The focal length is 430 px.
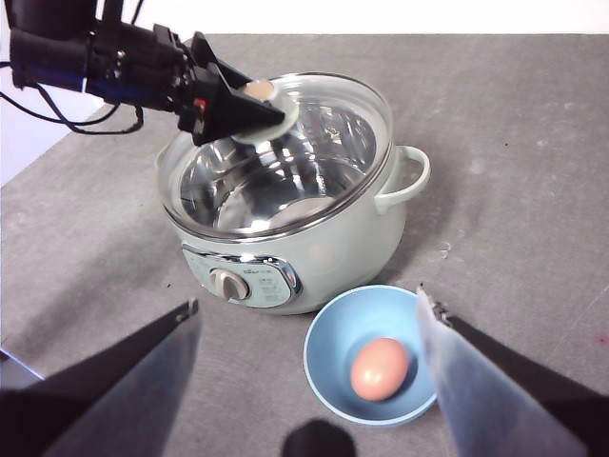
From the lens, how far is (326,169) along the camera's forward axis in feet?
1.70

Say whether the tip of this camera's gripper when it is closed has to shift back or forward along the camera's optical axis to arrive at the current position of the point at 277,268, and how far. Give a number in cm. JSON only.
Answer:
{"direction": "forward", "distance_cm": 22.9}

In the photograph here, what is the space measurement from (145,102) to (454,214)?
0.34 meters

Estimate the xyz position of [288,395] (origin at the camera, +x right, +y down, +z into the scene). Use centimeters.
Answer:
(-2.2, 15.5, 39.6)

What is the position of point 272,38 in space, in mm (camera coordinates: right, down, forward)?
(-86, -410, 936)

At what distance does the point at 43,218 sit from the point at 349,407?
1.898 feet

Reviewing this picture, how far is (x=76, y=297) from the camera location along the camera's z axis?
1.780 feet

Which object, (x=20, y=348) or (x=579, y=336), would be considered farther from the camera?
(x=20, y=348)

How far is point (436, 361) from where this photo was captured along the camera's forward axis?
4.57 inches

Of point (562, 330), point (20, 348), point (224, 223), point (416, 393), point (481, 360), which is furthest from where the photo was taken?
point (20, 348)

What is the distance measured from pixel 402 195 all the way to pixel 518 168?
9.02 inches

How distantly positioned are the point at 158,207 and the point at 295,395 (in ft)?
1.20

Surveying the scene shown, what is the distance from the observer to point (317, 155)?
0.51 m

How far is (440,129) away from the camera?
596mm

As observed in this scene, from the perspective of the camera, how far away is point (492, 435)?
0.09m

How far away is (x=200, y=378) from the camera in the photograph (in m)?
0.43

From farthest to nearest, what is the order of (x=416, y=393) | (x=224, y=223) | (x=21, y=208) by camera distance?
(x=21, y=208)
(x=224, y=223)
(x=416, y=393)

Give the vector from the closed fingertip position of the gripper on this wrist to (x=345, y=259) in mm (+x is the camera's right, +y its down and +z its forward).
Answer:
(30, 3, 249)

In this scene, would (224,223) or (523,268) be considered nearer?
(523,268)

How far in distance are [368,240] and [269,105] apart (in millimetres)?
149

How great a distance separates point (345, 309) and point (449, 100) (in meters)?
0.40

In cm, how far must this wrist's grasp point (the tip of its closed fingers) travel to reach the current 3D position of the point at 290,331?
31.8

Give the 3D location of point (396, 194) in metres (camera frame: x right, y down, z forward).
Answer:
(0.072, -0.028, 0.366)

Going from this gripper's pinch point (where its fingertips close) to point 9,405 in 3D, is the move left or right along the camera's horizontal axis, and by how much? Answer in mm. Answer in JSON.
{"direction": "left", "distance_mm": 40}

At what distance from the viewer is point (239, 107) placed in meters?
0.36

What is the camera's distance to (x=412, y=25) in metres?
0.79

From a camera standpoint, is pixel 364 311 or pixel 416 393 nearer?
pixel 416 393
